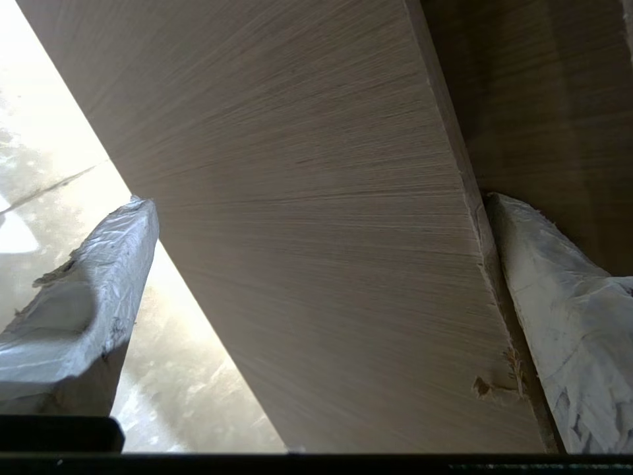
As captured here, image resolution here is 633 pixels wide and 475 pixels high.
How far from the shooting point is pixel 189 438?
51.2cm

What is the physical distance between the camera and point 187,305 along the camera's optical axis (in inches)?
19.83

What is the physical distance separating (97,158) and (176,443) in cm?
34.9

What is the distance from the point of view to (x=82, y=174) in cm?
42.1

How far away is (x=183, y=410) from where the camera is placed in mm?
505

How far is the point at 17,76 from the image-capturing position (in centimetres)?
38.2

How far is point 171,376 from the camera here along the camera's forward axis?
49.3 cm

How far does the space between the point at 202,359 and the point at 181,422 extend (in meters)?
0.080

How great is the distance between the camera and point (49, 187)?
0.405 meters

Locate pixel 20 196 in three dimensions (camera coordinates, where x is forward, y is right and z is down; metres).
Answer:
(0.392, -0.288, -0.040)

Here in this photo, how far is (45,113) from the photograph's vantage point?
0.399 meters

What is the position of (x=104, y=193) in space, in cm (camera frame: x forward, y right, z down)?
(43.5, -22.5, -4.7)

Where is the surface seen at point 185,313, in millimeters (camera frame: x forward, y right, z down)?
(498, -157, 91)

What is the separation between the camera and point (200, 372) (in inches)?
20.21
